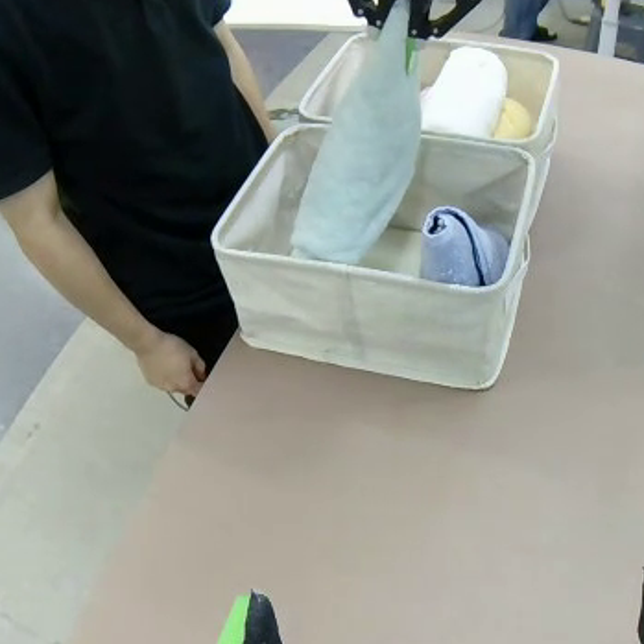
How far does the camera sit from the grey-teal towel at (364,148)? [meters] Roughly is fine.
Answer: 0.55
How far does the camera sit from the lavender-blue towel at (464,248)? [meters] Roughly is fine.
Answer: 0.55
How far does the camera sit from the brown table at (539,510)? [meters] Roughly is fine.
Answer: 0.59
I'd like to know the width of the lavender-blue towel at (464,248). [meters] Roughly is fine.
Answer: 0.06
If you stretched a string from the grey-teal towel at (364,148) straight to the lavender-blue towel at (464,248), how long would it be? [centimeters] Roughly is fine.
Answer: 12
